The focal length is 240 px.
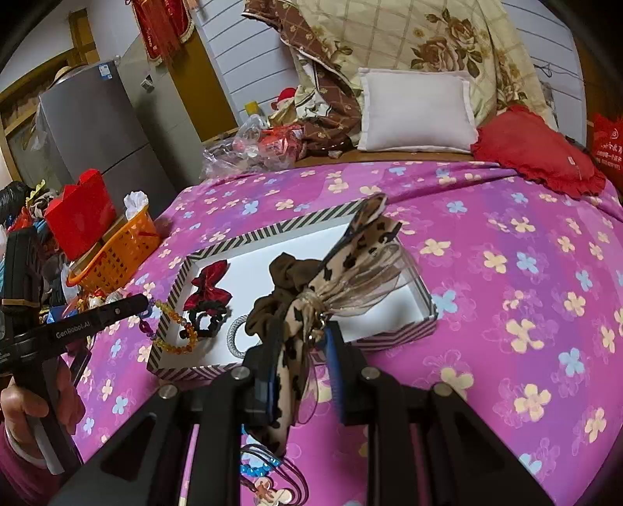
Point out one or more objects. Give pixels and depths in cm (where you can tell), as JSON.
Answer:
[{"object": "red bow clip", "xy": [208, 290], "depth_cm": 33.8}, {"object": "striped-rim white box", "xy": [273, 230], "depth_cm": 37.7}, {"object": "orange basket", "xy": [117, 253], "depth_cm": 48.0}, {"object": "black scrunchie", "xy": [210, 317], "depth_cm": 29.6}, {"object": "leopard-print bow", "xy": [312, 288], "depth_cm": 11.9}, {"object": "silver bracelet", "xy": [233, 335]}]

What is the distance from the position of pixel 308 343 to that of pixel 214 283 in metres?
0.296

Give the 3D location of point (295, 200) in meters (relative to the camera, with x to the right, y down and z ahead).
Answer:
(-0.011, -0.142, 0.499)

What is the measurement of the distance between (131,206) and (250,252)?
423mm

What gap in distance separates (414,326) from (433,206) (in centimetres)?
25.3

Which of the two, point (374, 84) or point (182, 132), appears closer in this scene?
point (374, 84)

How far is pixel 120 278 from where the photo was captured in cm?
49.6

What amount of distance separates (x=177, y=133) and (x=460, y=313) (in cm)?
178.5

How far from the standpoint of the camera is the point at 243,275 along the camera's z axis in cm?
35.9

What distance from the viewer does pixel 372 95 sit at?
662 mm

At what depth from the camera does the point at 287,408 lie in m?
0.082

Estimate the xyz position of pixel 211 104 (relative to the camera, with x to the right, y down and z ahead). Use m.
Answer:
(-0.497, -0.907, 1.038)

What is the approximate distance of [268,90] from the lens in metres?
0.906

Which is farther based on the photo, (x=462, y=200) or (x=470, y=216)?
(x=462, y=200)

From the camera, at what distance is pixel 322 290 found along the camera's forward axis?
118mm

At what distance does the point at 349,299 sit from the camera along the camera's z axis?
0.121m

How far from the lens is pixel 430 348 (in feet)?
0.637

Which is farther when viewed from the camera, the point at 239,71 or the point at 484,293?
the point at 239,71
